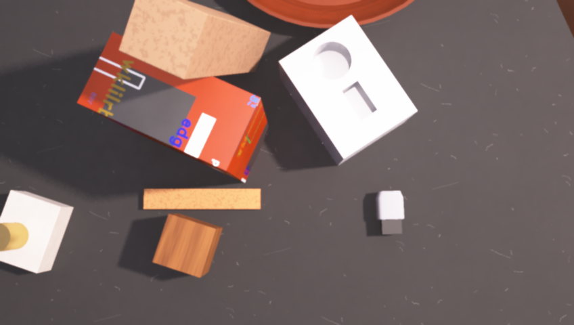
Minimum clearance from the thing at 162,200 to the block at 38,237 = 2.7 inches
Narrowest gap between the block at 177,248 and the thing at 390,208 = 5.7 inches
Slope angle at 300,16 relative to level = 40 degrees
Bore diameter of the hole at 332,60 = 1.3 inches
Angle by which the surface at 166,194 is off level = 0 degrees
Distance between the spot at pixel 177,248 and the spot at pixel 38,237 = 5.1 inches
